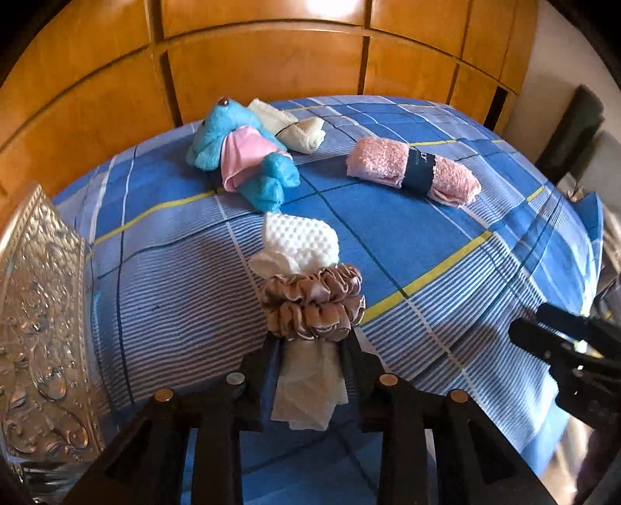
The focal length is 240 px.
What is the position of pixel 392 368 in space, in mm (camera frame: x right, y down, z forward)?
(45, 52, 116)

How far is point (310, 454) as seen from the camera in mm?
88

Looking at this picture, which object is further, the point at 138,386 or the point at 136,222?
the point at 136,222

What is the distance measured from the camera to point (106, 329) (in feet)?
0.362

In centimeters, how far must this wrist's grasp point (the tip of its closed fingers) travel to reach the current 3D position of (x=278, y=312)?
3.0

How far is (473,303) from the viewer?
0.138 meters

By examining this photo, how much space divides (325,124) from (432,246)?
226 millimetres

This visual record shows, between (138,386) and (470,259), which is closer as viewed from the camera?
(138,386)

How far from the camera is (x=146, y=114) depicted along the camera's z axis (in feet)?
0.841

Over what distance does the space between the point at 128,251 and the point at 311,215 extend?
151mm

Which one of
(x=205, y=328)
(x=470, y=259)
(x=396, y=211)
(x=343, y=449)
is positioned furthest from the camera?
(x=396, y=211)

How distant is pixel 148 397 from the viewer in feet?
0.304

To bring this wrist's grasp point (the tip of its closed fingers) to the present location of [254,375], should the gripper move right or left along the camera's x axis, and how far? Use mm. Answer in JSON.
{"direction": "left", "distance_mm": 20}

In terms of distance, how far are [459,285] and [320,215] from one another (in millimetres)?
118

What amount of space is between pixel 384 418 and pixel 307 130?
0.250 m

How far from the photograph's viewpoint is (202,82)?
0.879 feet

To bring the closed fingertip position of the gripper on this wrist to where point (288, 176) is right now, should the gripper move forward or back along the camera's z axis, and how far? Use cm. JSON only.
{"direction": "forward", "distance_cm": 3.7}

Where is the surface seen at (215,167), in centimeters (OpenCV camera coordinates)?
(-8.2, -9.2, 18.4)

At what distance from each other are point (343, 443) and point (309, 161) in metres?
0.238

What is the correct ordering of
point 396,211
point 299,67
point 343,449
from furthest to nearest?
point 299,67
point 396,211
point 343,449

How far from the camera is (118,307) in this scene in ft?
0.396

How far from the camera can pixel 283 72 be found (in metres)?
0.318

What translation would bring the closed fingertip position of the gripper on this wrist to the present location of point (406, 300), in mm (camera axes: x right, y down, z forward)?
(62, -16, 10)

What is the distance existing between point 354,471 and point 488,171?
15.28 inches

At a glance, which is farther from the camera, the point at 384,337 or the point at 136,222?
the point at 136,222

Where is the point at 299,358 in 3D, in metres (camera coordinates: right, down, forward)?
(-0.004, 0.039, 0.103)

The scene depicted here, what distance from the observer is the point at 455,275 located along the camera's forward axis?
0.152 m
